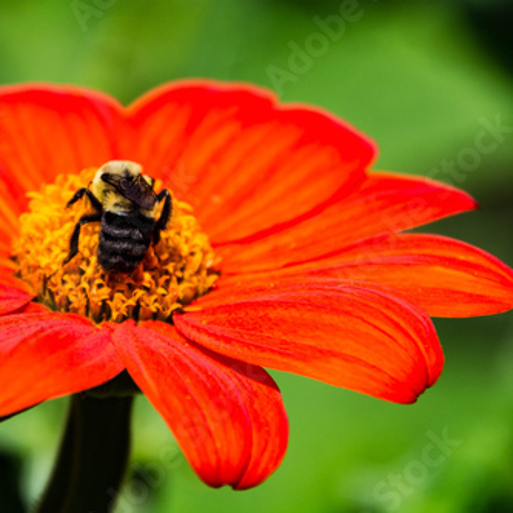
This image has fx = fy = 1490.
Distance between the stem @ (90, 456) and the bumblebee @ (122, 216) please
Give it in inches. about 1.1 in
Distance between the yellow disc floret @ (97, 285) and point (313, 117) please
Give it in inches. about 1.7 in
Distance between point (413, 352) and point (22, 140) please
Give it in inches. about 2.6 in
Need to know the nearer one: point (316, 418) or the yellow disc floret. the yellow disc floret
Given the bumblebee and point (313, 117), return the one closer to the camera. the bumblebee
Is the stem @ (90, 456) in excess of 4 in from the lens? yep
